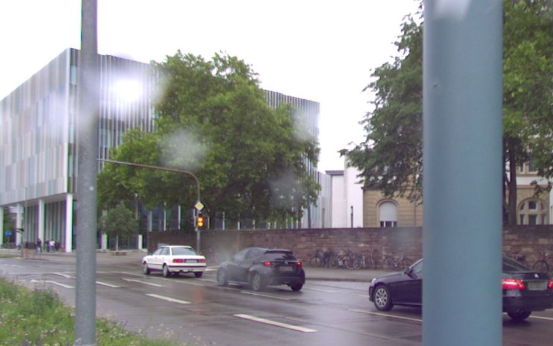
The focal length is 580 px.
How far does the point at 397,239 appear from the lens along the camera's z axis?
29567 mm

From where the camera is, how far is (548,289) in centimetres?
1105

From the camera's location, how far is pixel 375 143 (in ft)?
86.1

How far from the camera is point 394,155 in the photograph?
26.6m

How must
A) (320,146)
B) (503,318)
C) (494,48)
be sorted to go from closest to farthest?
(494,48) < (503,318) < (320,146)

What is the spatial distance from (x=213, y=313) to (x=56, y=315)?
139 inches

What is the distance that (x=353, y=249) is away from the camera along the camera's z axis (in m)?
31.9

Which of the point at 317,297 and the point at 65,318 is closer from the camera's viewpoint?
the point at 65,318

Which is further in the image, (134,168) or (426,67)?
(134,168)

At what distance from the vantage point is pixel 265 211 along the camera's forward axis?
49.5 m

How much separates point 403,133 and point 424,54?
24.3m

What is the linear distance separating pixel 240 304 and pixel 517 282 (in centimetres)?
740

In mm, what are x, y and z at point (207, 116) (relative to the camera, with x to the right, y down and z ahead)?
(-4854, -3905, 44302)

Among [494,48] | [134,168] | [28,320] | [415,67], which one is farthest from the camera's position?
[134,168]

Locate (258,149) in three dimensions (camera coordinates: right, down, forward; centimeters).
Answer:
(-115, -155, 4144)

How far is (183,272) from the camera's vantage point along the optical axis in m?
26.2

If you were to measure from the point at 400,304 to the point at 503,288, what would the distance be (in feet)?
10.4

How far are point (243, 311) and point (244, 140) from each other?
2969 cm

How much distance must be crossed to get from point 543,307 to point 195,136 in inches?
1324

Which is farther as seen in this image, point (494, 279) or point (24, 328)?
point (494, 279)

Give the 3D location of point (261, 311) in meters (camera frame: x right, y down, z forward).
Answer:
(-0.34, 3.12, 13.51)

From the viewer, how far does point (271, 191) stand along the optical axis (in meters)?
46.7

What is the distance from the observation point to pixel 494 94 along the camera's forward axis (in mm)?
2154
